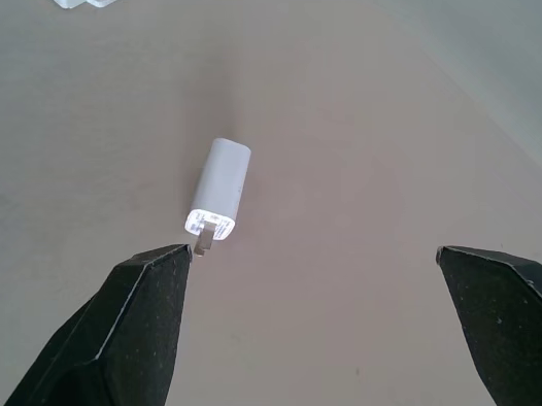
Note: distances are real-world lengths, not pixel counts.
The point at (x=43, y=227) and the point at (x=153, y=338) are 0.17 meters apart.
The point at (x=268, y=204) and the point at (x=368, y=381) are 0.12 meters apart.
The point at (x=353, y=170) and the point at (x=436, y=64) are 0.17 meters apart.
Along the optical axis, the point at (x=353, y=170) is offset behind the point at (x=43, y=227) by 0.09 meters.
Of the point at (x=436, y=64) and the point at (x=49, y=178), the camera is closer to the point at (x=49, y=178).
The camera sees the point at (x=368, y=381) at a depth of 0.23 meters.
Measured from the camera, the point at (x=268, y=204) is 0.26 meters away.
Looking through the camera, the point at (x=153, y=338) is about 0.08 meters away.
